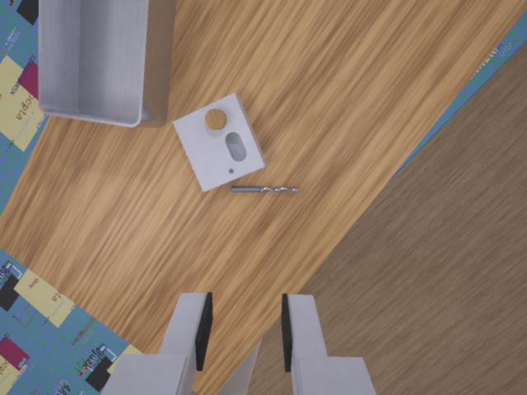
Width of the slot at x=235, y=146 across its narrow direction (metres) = 0.02
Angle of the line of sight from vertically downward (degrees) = 14
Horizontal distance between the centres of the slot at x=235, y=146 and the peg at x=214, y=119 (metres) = 0.04
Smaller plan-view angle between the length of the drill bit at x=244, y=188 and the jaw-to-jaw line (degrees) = 2
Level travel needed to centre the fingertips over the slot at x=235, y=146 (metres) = 0.09
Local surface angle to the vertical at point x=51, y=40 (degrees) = 0
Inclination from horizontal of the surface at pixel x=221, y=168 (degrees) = 0
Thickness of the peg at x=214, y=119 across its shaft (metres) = 0.02
